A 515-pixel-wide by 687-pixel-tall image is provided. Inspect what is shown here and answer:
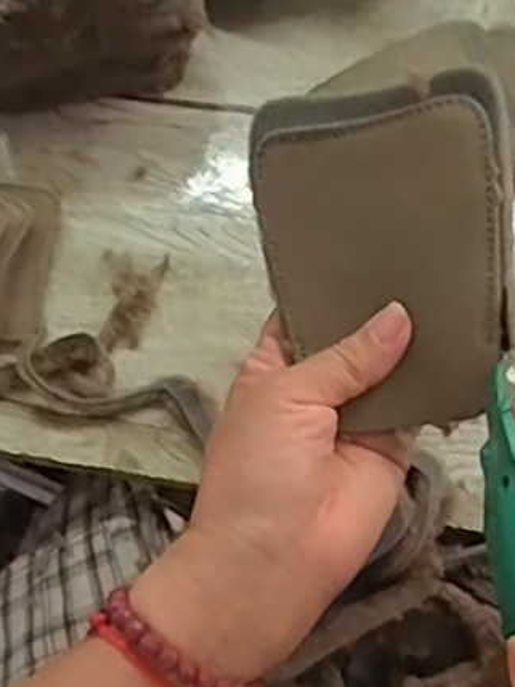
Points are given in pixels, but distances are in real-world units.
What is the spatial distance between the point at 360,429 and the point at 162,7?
0.262 m

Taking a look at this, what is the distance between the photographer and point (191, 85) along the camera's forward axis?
1.829 feet

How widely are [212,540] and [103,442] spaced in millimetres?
168

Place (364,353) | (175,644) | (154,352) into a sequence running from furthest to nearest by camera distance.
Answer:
(154,352) > (364,353) > (175,644)

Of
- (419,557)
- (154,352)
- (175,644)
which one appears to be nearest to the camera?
(175,644)

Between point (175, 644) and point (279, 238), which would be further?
point (279, 238)

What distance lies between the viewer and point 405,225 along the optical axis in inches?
13.37

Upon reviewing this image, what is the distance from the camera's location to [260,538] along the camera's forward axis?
31.0cm

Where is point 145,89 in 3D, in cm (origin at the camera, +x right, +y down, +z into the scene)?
(-6.2, -14.1, 54.3)

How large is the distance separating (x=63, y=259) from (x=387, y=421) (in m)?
0.231

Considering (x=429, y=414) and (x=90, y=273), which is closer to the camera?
(x=429, y=414)

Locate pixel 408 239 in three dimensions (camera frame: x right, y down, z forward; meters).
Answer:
(0.055, -0.037, 0.340)

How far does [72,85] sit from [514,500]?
1.172ft

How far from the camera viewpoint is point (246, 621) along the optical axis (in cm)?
31.3

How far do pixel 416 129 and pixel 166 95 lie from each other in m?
0.249

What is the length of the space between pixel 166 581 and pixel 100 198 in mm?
265

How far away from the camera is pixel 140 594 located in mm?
321

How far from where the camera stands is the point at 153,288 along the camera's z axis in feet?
1.624

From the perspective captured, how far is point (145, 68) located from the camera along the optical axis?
20.82 inches

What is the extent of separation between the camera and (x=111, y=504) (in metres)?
0.487

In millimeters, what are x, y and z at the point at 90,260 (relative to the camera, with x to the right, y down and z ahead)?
(-88, -43, 510)

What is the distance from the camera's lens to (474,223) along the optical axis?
329 mm

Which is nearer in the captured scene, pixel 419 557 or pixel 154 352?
pixel 419 557
